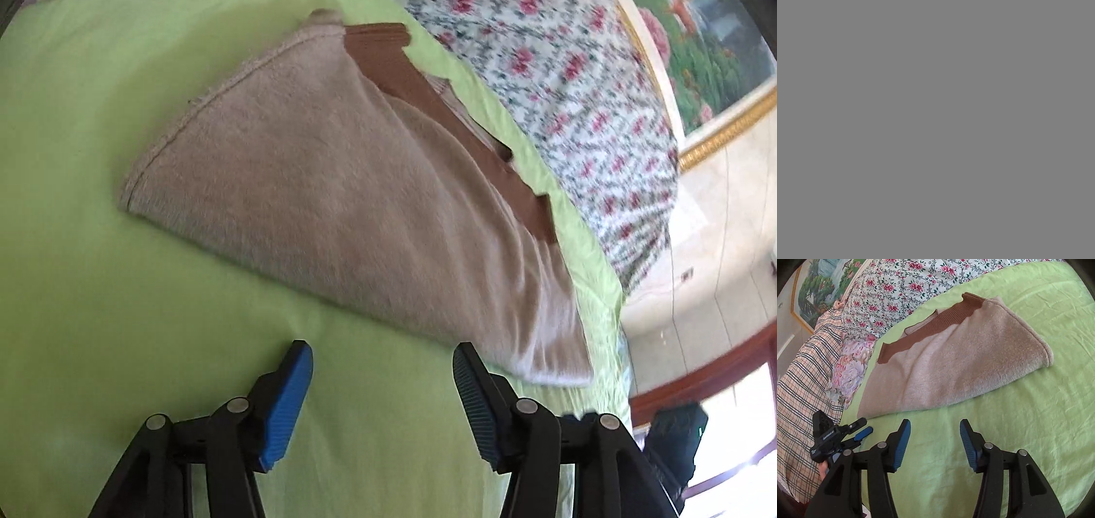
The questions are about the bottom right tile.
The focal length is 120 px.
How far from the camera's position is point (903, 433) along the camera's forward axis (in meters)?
0.09

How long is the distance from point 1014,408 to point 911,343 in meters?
0.29

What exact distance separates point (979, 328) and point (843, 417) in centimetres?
67.0

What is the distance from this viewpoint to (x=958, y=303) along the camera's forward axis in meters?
0.27

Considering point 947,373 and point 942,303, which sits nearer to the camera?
point 947,373

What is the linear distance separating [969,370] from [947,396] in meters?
0.05

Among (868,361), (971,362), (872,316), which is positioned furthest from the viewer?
(868,361)

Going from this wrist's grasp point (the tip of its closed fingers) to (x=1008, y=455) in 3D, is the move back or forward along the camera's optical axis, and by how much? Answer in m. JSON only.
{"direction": "back", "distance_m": 0.061}

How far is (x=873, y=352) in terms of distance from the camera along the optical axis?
57.6 centimetres

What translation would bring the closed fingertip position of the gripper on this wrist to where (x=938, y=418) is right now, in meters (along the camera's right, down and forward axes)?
(0.004, 0.002, 0.053)

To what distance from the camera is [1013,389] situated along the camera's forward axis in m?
0.12

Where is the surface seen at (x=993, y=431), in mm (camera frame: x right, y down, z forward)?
(63, 41, 117)

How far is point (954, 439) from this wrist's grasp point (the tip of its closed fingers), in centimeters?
3.9

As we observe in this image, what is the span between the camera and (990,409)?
0.440 feet

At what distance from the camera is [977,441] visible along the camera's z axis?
3.24 inches

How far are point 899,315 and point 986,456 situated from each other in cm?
58.5

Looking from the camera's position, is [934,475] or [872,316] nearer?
[934,475]

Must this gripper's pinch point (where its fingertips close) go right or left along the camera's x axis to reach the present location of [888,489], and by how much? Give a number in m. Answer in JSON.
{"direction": "left", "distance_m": 0.025}

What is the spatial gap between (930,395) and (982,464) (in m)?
0.14

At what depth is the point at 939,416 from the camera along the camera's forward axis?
182 millimetres

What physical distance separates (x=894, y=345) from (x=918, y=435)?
31.6 cm

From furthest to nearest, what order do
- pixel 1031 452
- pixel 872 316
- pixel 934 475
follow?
pixel 872 316, pixel 934 475, pixel 1031 452

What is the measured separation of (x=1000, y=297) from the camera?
0.653 ft

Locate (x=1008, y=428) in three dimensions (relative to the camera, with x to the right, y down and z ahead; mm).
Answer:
(75, 37, 105)

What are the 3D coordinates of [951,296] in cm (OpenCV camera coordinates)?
(5.7, -31.9, 31.5)

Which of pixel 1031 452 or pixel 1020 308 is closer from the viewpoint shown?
pixel 1031 452

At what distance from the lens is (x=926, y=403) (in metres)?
0.20
